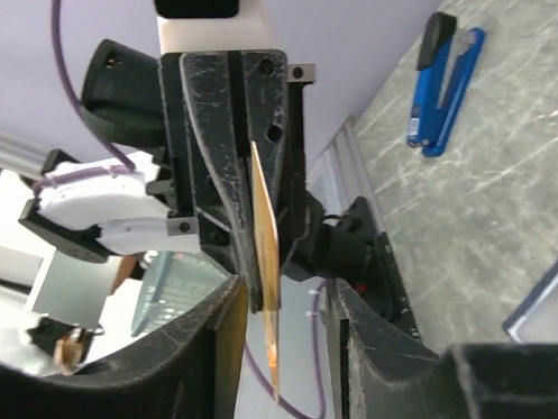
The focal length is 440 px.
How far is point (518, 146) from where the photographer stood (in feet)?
1.243

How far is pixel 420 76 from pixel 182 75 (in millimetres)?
347

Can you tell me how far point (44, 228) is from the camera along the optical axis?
1.576ft

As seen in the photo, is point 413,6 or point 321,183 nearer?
point 413,6

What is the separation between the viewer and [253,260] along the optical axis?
0.575 feet

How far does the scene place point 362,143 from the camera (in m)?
0.664

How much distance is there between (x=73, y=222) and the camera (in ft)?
1.584

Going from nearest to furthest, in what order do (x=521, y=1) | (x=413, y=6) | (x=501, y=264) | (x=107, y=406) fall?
(x=107, y=406), (x=501, y=264), (x=521, y=1), (x=413, y=6)

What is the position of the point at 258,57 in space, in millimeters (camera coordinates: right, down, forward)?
(-9, -71, 212)

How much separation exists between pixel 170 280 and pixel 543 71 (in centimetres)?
68.8

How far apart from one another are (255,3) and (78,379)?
0.700 feet

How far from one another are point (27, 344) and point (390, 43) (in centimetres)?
307.8

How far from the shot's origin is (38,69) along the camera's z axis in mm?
660

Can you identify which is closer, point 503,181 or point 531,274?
point 531,274

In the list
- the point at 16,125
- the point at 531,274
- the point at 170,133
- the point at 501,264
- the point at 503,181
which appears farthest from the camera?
the point at 16,125

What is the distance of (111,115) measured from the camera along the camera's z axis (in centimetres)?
28.7

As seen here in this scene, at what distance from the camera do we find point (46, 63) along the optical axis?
0.655 metres

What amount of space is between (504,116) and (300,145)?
0.864ft

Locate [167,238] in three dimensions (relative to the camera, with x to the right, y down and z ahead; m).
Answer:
(-0.123, 0.033, 0.497)

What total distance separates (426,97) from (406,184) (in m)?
0.102

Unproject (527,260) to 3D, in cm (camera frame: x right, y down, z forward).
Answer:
(19.2, 3.9, 32.8)

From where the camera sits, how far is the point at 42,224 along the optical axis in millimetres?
478
